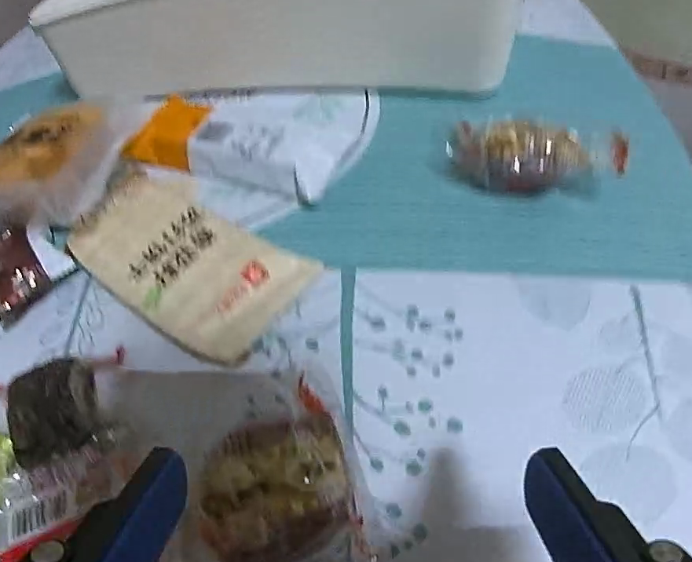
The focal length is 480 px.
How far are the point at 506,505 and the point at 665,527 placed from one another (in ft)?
0.21

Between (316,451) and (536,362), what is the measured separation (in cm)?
9.1

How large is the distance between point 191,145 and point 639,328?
22.4 cm

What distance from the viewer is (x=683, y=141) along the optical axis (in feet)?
3.29

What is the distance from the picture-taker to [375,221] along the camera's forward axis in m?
0.21

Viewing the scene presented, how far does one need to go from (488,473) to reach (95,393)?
0.15 meters

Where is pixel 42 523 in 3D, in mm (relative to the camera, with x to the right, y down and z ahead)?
(-120, 92, 142)

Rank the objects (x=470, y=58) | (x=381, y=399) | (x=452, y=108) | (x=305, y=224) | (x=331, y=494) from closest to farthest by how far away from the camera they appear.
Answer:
(x=331, y=494), (x=381, y=399), (x=305, y=224), (x=470, y=58), (x=452, y=108)

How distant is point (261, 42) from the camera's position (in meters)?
0.24

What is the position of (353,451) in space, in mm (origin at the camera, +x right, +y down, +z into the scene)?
(2, 58, 155)

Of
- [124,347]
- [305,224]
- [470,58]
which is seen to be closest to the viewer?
[124,347]

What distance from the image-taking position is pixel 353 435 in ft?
0.52

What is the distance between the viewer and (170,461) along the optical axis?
0.10 m

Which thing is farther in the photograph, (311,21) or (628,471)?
(311,21)

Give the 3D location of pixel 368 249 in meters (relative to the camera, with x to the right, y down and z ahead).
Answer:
(0.010, -0.013, 0.202)

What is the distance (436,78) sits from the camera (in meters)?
0.25

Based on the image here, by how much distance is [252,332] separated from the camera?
174mm

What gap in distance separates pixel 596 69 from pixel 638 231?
0.15 meters

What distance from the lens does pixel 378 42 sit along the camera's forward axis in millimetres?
235

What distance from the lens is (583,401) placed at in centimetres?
15.7

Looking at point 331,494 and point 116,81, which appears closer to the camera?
point 331,494

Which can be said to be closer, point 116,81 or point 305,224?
point 305,224

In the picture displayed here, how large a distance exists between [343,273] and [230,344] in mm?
56
